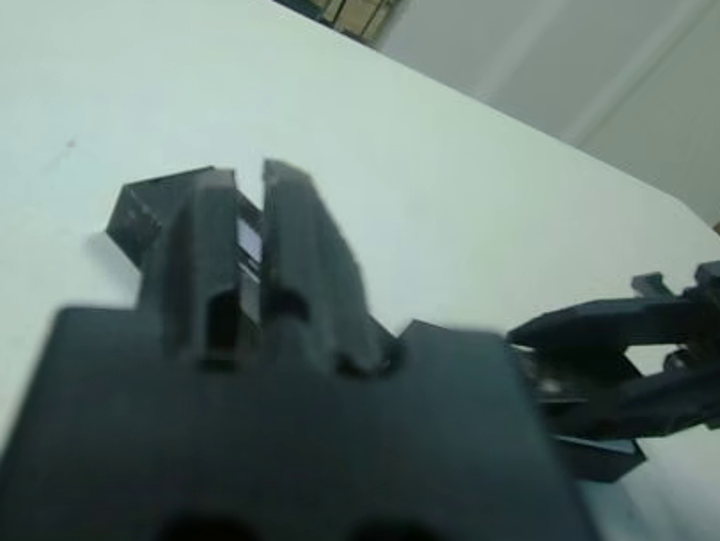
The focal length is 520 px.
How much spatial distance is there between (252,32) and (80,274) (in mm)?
376

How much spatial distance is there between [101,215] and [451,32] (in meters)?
3.30

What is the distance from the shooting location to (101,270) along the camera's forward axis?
18.5cm

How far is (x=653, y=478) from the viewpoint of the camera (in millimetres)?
299

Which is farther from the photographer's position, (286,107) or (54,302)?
(286,107)

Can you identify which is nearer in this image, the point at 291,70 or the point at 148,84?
the point at 148,84

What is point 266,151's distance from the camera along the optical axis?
1.061 feet

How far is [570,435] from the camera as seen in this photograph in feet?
0.78

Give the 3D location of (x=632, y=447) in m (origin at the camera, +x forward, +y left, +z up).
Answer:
(0.251, -0.110, -0.072)

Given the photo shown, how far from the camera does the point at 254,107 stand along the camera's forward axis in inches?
14.17

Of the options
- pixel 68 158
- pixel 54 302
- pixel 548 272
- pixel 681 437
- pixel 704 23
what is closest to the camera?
pixel 54 302

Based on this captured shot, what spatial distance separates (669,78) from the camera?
3.27 metres

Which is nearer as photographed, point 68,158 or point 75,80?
point 68,158

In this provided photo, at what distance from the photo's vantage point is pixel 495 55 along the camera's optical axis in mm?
3256

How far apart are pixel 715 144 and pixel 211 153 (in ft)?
10.77

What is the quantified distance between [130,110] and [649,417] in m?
0.28

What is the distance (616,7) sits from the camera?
10.376 feet

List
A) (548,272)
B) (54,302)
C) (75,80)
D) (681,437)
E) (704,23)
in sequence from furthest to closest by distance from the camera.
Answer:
(704,23), (548,272), (681,437), (75,80), (54,302)

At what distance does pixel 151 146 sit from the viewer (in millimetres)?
258

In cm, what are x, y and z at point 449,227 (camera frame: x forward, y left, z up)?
(39.0, -6.2, 3.1)

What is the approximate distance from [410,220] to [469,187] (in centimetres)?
12.9

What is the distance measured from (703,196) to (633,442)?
311.2 cm

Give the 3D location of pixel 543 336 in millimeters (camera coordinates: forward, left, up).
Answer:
(244, -75, -27)
